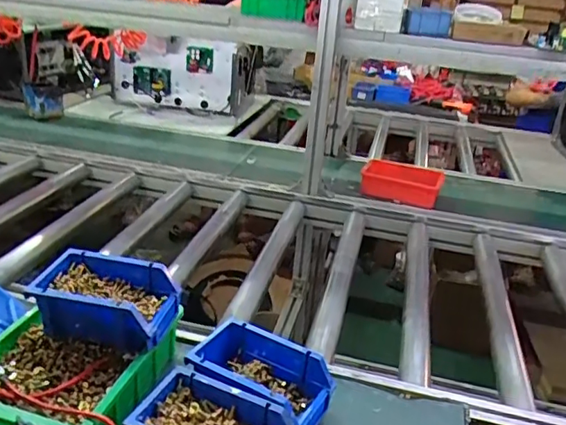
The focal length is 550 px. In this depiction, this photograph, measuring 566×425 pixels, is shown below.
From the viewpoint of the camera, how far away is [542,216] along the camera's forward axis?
4.444 feet

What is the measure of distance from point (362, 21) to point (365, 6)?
3.5cm

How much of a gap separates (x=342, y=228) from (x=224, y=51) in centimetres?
66.5

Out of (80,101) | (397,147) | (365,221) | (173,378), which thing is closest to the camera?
(173,378)

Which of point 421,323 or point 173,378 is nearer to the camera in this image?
point 173,378

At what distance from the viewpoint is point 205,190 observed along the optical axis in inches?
53.47

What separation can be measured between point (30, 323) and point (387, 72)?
1738mm

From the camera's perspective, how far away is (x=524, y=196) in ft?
4.779

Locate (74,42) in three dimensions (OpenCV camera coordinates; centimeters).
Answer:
(-66.8, -54.4, 175.2)

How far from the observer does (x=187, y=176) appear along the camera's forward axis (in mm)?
1359

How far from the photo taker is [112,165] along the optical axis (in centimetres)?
138.6

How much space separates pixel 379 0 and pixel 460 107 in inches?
43.14

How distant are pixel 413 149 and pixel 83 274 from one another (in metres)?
1.781

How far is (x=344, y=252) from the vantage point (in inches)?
44.84

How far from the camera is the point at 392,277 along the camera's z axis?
87.66 inches

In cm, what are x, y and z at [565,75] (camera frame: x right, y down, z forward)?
(60.0, -29.1, 116.1)

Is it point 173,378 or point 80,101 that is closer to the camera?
point 173,378

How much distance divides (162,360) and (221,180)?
2.296 feet

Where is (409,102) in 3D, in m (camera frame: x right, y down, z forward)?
(0.476, -0.414, 2.057)

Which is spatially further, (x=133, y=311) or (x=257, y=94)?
(x=257, y=94)

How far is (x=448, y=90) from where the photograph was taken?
2.143 metres

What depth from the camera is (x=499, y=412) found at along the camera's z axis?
0.745 meters

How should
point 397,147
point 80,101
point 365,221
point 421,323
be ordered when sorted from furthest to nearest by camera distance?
point 397,147 > point 80,101 > point 365,221 > point 421,323
